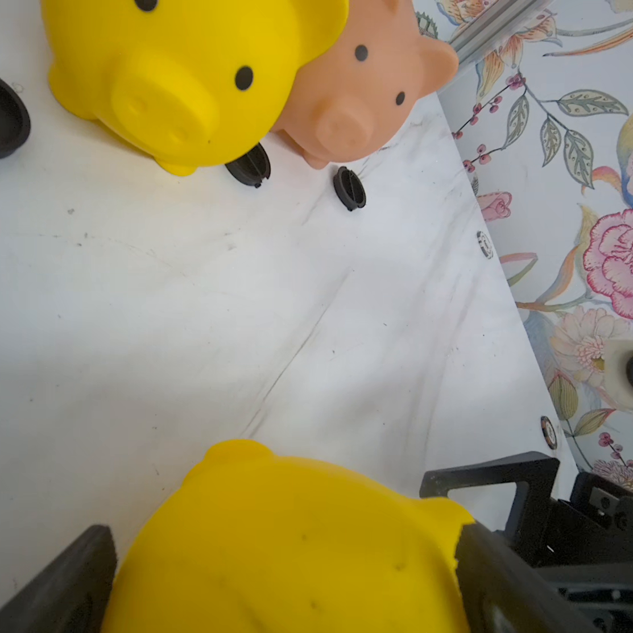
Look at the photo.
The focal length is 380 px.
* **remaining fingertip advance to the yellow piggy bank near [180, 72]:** 3.5 inches
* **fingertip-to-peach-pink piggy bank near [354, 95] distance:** 8.6 inches
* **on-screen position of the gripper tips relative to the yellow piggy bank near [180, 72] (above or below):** below
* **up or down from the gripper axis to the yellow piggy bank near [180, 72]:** up
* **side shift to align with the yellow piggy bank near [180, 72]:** left by 1.4 inches
